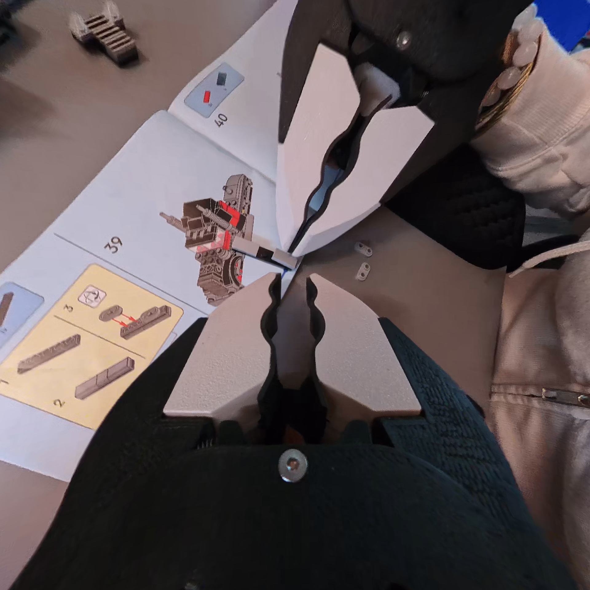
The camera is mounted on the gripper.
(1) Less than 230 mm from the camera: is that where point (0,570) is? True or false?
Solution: True.
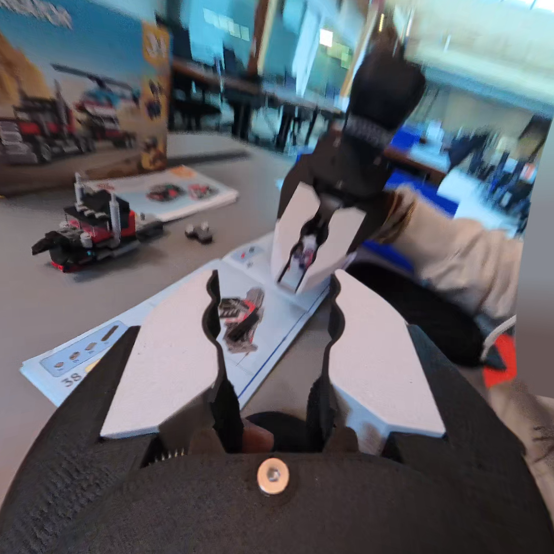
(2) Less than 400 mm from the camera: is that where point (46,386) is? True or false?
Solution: True.
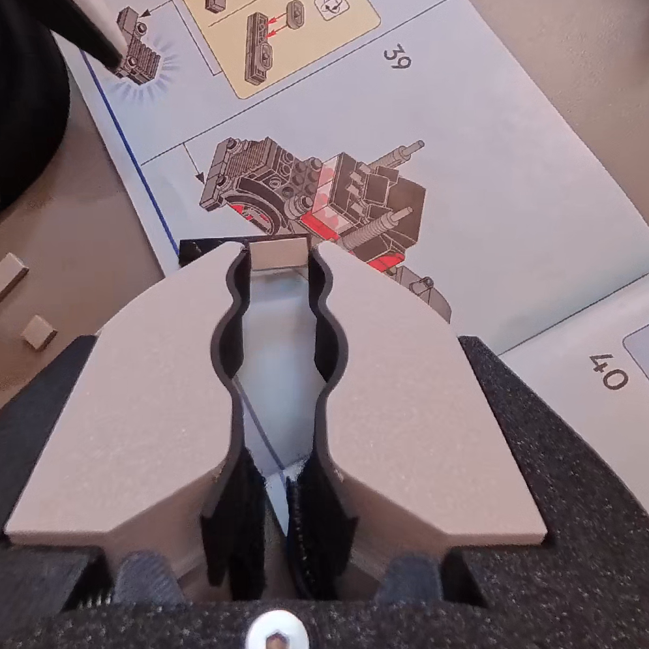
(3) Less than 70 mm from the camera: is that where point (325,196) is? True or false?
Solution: False.
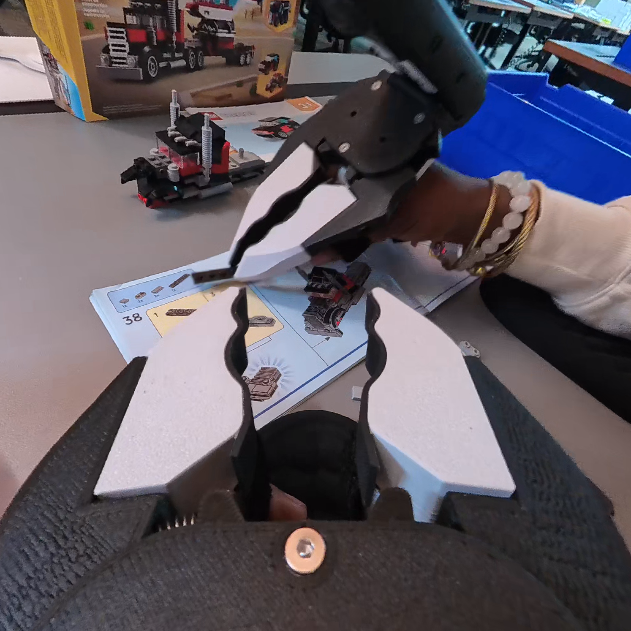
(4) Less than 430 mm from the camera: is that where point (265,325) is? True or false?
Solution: True.
